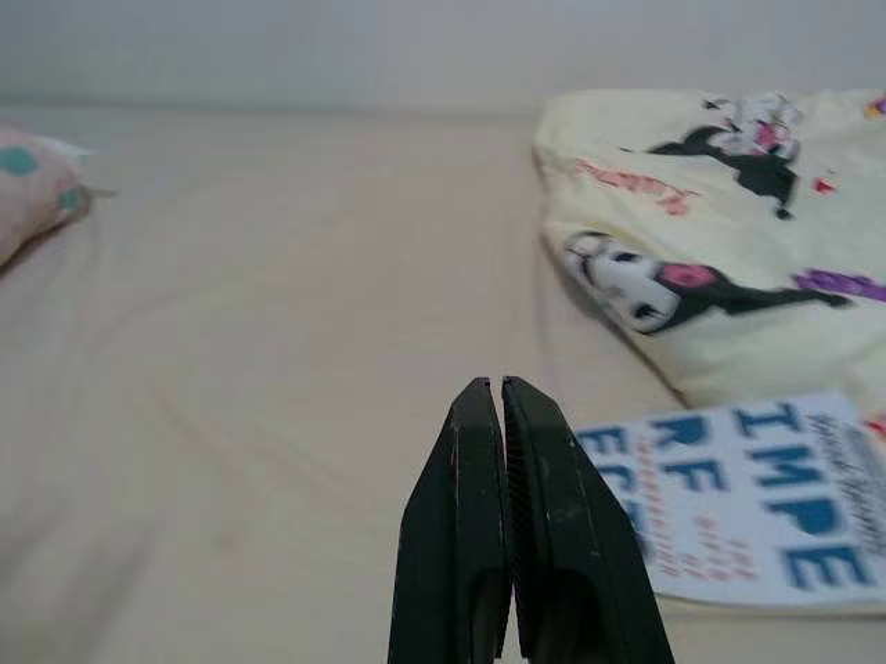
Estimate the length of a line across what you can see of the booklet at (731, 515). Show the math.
Physical span ≈ 14.1 cm
Edge pixels: (731, 408), (731, 605)
Span in pixels = 605 − 408 = 197 px
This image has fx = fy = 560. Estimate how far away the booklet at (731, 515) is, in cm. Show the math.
Distance from the camera = focal length × physical span / span in pixels = 560 × 14.1 / 197 = 40.1 cm
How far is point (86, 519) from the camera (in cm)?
42.0
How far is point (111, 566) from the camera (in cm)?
39.6
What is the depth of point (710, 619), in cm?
35.9
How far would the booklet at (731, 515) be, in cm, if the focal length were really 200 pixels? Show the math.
Distance from the camera = focal length × physical span / span in pixels = 200 × 14.1 / 197 = 14.3 cm
